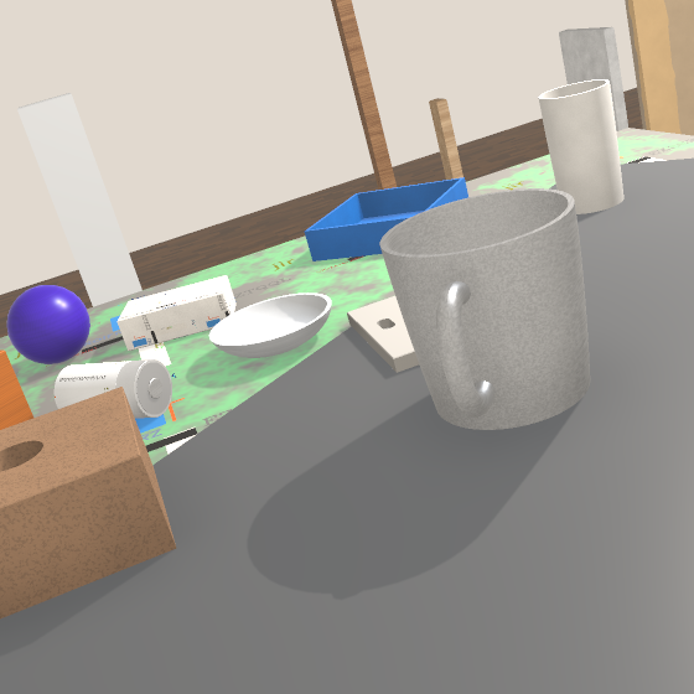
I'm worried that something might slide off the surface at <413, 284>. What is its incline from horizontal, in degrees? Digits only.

87

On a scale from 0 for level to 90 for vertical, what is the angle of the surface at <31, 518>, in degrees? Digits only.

90

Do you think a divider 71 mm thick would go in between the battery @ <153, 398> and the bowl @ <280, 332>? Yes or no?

no

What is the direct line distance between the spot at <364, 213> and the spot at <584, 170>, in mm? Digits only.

219

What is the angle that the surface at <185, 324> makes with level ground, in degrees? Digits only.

90

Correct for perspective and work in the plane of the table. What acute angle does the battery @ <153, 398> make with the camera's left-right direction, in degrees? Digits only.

24

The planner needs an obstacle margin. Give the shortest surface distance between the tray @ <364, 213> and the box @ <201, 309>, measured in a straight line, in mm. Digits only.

85

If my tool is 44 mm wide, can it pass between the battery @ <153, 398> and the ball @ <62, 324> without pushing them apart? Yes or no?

yes

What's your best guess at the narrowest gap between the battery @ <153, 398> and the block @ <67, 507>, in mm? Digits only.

52

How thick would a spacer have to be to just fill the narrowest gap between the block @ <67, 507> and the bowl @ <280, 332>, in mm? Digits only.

103

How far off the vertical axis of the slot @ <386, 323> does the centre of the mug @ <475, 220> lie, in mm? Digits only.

121

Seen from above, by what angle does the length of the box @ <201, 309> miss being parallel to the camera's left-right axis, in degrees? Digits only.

3

